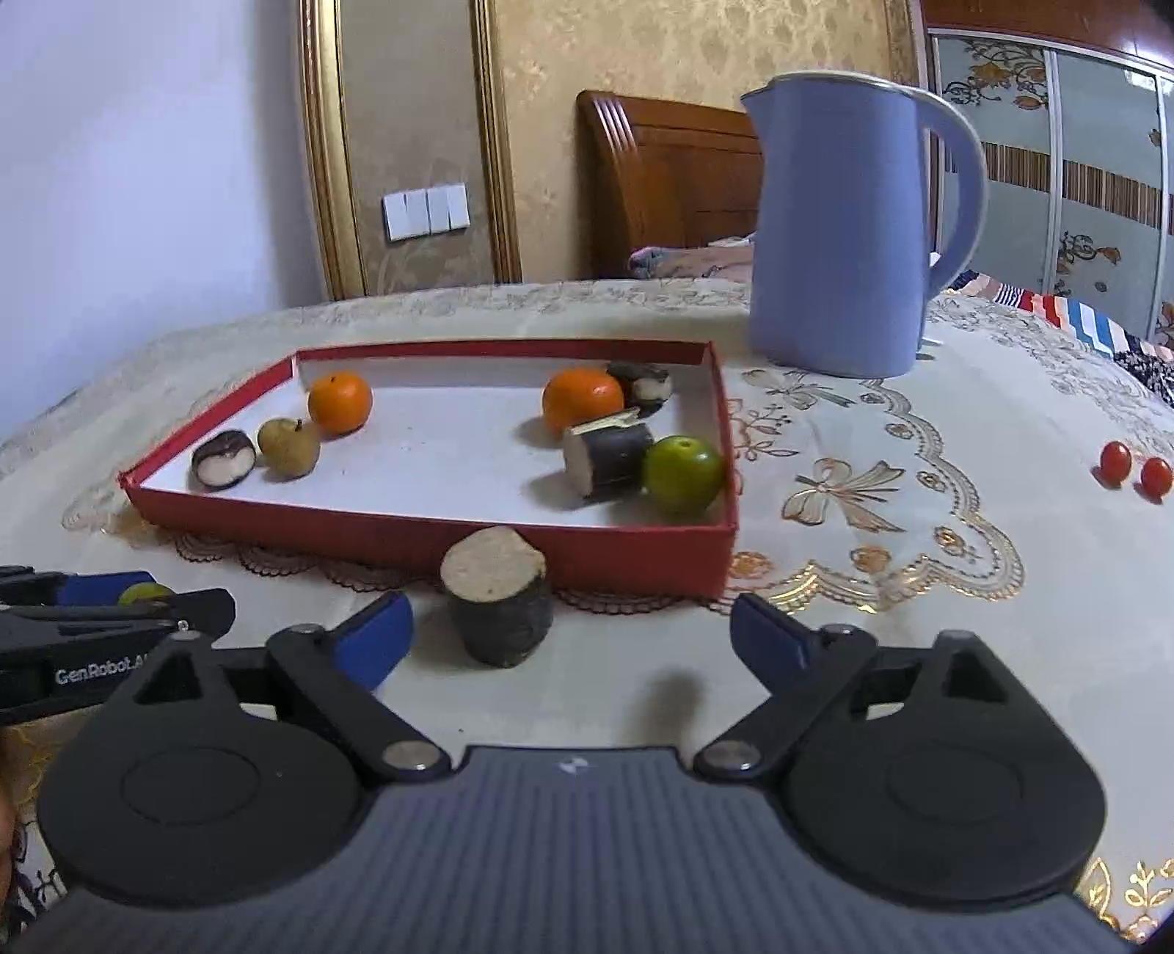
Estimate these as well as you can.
**Question:** Which of the green fruit at x=682, y=468 or the tall lilac jug has the larger y coordinate if y increases upward in the image?
**Answer:** the tall lilac jug

**Question:** Reading the picture as a north-up map, is the green fruit at x=682, y=468 further south than the tall lilac jug?
**Answer:** yes

**Question:** If a gripper can open just wide enough to grasp the tall lilac jug, can it open wide enough to grasp the green fruit at x=682, y=468?
**Answer:** yes

**Question:** Which one would leave less free room on a small plate if set down on it, the tall lilac jug or the green fruit at x=682, y=468?
**Answer:** the tall lilac jug

**Question:** With view-space z negative in front of the camera, would the green fruit at x=682, y=468 or the tall lilac jug have a z of smaller magnitude? Answer the green fruit at x=682, y=468 or the tall lilac jug.
**Answer:** the green fruit

